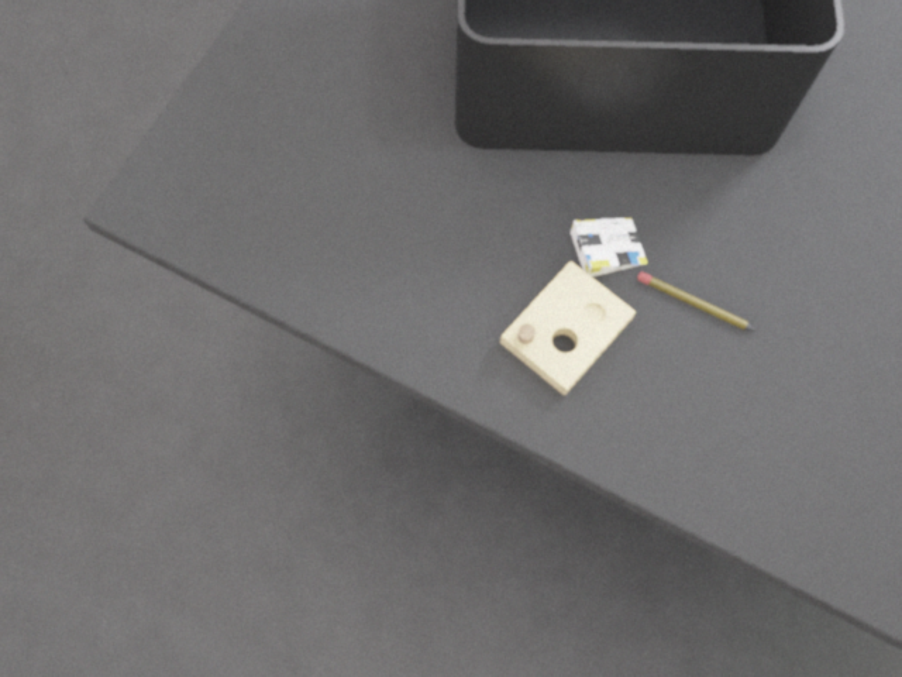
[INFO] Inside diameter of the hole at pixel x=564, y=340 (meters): 0.03 meters
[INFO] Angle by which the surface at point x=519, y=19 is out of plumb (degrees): 90°
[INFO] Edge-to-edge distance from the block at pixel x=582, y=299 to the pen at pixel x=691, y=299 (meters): 0.04 meters
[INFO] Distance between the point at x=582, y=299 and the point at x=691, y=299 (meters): 0.12 meters
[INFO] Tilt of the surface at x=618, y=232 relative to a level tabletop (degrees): 21°
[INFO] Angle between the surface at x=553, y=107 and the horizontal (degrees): 90°
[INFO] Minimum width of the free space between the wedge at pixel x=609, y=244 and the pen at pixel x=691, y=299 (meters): 0.01 meters
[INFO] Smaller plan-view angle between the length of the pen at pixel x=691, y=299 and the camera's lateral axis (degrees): 28°
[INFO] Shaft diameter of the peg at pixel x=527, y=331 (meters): 0.02 meters
